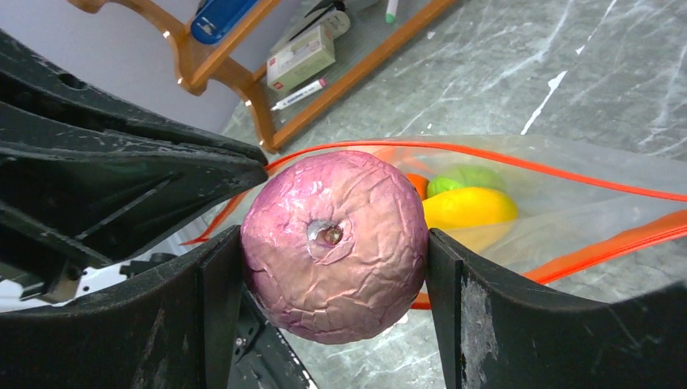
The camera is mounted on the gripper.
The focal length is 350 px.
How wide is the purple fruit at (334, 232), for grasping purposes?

Approximately 6.8 centimetres.

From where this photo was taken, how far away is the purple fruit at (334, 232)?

Approximately 12.2 centimetres.

